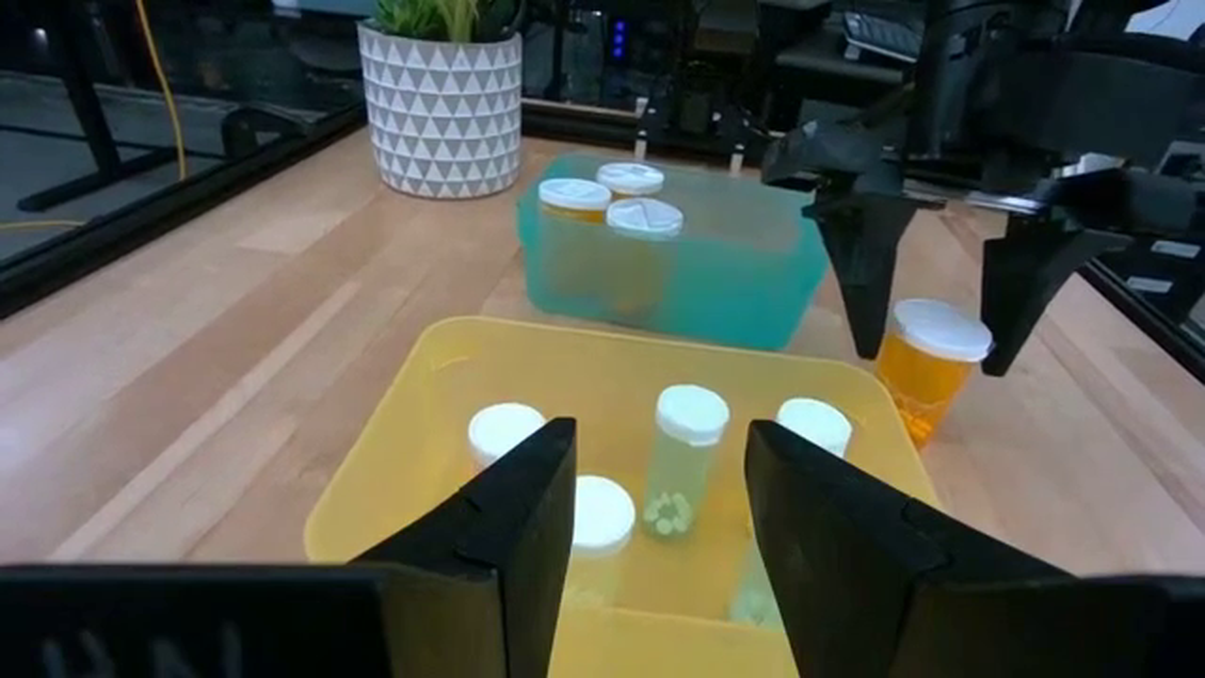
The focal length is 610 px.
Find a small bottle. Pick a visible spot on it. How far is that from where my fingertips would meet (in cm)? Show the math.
Where the fingertips would meet: pixel (664, 453), depth ≈ 11.0 cm
Small bottle: pixel (691, 411), depth ≈ 22.6 cm
Ahead = object depth - fingertip depth = 22.6 - 11.0 = 11.6 cm
Right of the fingertips ≈ 2.1 cm
Down from the fingertips ≈ 0.5 cm
Total distance = sqrt(ahead^2 + right^2 + down^2) = sqrt(11.6^2 + 2.1^2 + 0.5^2) = 11.8 cm
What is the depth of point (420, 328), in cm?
36.8
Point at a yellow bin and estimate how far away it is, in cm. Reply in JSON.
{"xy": [588, 375], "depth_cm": 26.5}
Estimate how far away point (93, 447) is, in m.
0.268
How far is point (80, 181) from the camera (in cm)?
255.4
